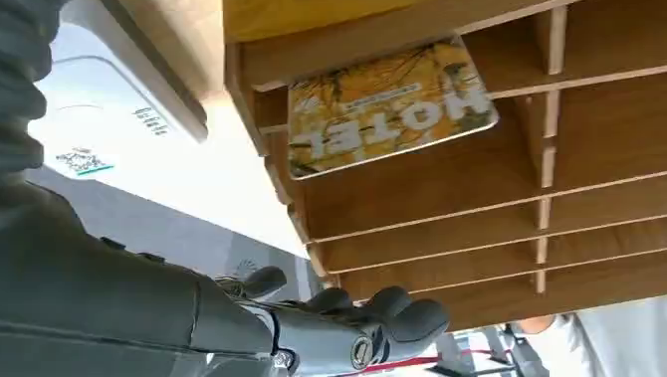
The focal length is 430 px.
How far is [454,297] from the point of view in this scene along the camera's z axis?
23.5 centimetres

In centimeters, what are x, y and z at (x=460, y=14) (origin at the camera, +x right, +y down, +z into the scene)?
(3.8, -5.2, 12.7)

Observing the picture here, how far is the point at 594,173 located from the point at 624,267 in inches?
3.16

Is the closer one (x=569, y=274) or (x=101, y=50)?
(x=101, y=50)

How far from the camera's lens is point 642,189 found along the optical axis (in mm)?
185

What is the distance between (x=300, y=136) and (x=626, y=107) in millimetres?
144

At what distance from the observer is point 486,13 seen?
0.410 feet

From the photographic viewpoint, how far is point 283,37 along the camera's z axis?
5.53 inches

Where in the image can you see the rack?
(529, 201)

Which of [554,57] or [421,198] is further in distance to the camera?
[421,198]

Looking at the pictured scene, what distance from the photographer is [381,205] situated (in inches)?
7.34

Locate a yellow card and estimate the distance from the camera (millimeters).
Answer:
[388, 109], 118 millimeters

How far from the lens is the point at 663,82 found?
0.585 ft

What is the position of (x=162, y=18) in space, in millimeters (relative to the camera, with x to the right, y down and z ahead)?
(-78, -77, 195)

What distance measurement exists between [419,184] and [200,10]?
0.413 feet

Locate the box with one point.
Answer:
[126,121]

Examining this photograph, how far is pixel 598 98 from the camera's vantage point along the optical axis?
0.597 ft

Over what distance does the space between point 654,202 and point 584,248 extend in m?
0.036

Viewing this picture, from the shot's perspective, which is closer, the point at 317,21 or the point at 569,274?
the point at 317,21

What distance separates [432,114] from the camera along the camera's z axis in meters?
0.111
